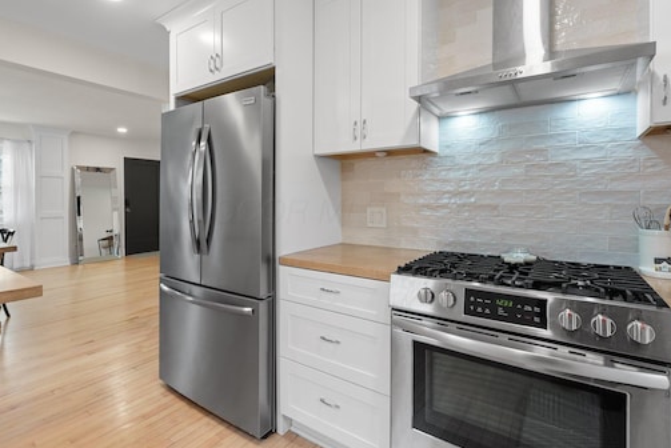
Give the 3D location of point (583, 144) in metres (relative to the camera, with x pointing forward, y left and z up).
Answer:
(1.73, -1.09, 0.36)

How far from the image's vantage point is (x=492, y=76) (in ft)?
4.65

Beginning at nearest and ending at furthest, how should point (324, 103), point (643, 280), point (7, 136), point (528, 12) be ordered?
point (643, 280) → point (528, 12) → point (324, 103) → point (7, 136)

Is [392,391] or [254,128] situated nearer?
[392,391]

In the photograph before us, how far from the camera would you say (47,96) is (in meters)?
4.09

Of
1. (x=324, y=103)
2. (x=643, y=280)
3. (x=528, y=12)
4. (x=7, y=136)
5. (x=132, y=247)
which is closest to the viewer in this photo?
(x=643, y=280)

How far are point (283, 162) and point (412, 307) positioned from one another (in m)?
0.95

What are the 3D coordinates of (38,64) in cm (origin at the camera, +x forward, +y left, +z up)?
(247, 223, 119)

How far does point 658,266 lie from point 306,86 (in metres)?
1.74

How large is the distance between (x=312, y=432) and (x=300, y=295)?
2.37ft

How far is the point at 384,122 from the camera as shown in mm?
1867

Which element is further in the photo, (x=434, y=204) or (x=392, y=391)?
(x=434, y=204)

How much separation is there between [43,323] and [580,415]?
4293 mm

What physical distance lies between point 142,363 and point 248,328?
56.0 inches

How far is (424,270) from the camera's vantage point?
149cm

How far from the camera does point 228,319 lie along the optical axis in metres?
1.92

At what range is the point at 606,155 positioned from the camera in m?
1.69

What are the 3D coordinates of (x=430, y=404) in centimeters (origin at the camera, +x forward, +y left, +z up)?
(147, -35, -69)

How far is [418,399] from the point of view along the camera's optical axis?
147cm

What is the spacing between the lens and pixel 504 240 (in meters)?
1.92

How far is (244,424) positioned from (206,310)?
625 millimetres

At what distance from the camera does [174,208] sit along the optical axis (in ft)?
7.02
